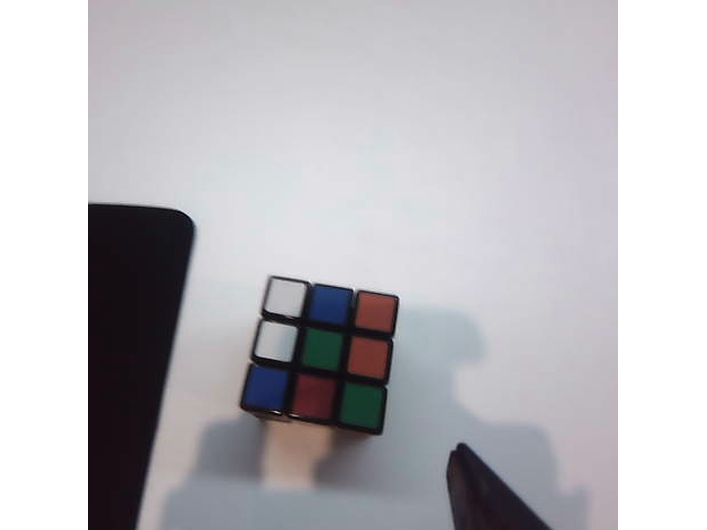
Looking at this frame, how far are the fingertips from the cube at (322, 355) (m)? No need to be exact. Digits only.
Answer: 0.11
